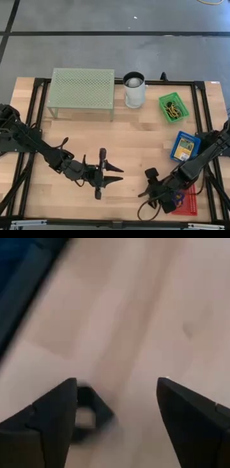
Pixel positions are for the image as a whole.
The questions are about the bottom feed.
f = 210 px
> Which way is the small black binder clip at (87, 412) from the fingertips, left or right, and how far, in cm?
left: 2.0 cm
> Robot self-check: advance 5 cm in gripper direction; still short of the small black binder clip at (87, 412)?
no
